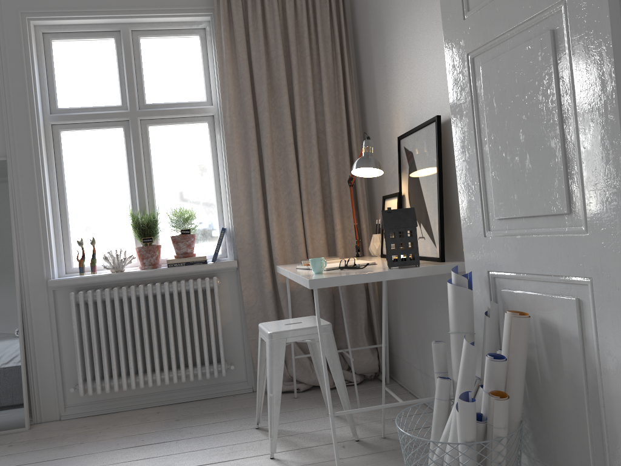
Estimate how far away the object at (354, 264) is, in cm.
234.9
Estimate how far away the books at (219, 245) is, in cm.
333.3
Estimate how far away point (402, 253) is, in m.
2.298
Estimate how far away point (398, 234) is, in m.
2.141
